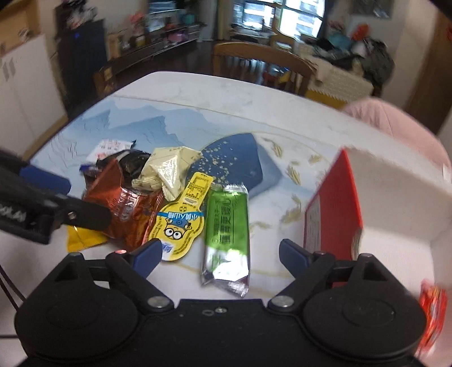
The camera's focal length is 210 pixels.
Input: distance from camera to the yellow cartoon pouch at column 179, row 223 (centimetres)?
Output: 22.3 centimetres
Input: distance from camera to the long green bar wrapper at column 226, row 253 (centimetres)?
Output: 19.8 centimetres
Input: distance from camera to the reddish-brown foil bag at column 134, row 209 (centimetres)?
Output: 19.1 centimetres
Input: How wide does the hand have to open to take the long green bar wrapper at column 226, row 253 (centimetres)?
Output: 4.5 centimetres
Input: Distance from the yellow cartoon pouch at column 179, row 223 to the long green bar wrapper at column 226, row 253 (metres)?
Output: 0.062 metres
